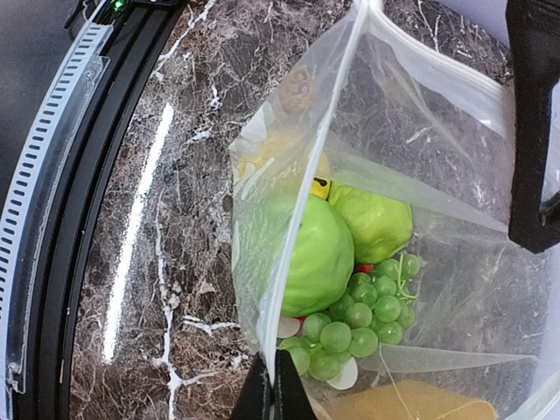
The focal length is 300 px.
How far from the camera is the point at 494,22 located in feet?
1.432

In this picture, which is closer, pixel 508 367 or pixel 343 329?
pixel 343 329

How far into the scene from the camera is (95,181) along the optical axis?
0.909 ft

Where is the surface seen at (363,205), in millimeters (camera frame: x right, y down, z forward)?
(66, -4, 210)

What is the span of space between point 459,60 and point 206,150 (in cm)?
45.4

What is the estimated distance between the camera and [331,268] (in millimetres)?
178

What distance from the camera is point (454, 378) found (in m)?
0.308

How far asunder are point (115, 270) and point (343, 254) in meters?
0.215

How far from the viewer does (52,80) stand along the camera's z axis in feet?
0.906

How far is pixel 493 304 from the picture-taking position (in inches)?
13.30

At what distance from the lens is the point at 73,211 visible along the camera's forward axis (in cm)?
26.3

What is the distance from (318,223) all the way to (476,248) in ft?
0.998

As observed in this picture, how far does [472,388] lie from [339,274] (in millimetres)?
351

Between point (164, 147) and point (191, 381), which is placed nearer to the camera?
point (191, 381)

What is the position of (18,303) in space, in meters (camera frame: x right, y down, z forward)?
(-0.272, 0.100, 0.231)

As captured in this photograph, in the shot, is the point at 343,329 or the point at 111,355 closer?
the point at 343,329

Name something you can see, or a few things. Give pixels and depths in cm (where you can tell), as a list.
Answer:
- green apple (311,254): 17.5 cm
- green grapes (354,328)

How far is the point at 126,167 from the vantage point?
28.1 centimetres
